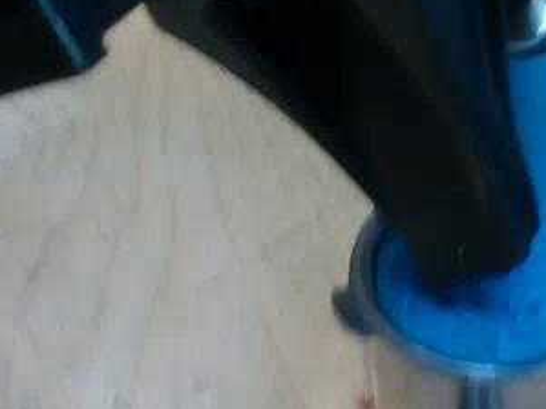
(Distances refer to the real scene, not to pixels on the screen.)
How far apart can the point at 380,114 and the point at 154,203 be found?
0.136 m

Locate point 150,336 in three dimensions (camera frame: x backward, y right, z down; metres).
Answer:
(-0.274, -0.030, 0.032)

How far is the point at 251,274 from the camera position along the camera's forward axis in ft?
0.922

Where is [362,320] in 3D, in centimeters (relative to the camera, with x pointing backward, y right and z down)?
(-21.4, 1.7, 2.2)

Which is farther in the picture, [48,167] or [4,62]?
[48,167]

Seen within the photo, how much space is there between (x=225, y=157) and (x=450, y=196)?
5.09 inches

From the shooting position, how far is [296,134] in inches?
12.26

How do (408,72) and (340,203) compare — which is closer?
(408,72)

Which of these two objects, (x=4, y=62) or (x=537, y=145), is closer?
(x=4, y=62)

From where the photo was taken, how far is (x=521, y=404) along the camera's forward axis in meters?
0.210

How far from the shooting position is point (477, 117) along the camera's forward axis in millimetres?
184

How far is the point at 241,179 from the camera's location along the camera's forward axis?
303mm

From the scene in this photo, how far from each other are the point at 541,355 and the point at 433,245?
30mm

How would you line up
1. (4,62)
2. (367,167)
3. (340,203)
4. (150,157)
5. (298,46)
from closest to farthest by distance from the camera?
1. (4,62)
2. (298,46)
3. (367,167)
4. (340,203)
5. (150,157)

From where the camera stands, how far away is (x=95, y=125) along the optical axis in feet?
1.073

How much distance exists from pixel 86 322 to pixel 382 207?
0.110 metres

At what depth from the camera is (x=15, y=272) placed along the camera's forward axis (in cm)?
29.5

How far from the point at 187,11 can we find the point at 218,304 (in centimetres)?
12.9

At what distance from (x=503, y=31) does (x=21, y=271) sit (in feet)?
0.506

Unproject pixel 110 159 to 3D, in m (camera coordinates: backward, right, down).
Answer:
(-0.316, -0.045, -0.012)

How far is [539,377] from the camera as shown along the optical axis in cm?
20.3

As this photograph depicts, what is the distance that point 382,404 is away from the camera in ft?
0.790

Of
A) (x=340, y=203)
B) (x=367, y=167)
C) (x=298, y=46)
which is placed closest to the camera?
(x=298, y=46)
